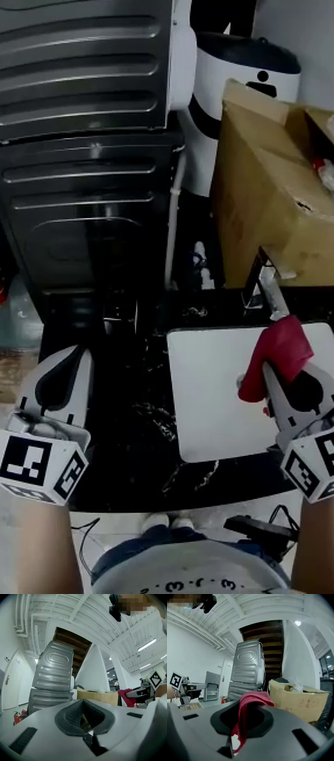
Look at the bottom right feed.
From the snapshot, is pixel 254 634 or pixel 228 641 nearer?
pixel 254 634

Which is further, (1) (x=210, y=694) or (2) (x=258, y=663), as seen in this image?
(1) (x=210, y=694)

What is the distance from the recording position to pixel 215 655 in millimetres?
1766

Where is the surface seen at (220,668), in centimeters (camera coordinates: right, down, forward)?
(-141.9, -45.2, 208.1)

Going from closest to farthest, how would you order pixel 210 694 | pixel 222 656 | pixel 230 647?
pixel 210 694 → pixel 230 647 → pixel 222 656

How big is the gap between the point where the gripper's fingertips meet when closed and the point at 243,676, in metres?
0.652

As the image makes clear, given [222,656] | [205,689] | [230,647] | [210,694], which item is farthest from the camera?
[222,656]

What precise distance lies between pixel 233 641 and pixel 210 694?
2.235m

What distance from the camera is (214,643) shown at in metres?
1.363

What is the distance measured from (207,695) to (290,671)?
275.9 cm

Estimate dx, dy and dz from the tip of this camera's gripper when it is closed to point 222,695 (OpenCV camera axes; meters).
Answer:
(-1.374, 0.855, 2.106)

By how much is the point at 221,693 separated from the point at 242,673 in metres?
2.092

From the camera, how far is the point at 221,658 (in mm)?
2083

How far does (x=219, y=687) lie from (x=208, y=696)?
732 mm

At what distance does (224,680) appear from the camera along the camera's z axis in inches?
92.52

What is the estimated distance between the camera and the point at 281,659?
5.175ft

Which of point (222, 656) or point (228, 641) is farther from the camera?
point (222, 656)

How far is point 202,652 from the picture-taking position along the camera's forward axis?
3.973 ft

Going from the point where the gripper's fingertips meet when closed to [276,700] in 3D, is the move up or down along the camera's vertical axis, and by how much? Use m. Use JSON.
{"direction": "down", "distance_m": 0.136}

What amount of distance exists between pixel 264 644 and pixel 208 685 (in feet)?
7.845

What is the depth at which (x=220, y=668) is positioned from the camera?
2.082 metres

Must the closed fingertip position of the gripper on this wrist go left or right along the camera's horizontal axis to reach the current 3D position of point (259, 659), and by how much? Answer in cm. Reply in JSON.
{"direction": "right", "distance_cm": 16.3}

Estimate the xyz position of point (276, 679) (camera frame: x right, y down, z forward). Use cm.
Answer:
(62.9, 4.3, 112.8)

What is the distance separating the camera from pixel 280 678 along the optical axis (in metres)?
1.120

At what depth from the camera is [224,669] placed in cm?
226.4

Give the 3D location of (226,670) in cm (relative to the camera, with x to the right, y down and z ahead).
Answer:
(-127.1, -36.5, 245.7)

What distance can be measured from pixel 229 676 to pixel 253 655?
7.549ft
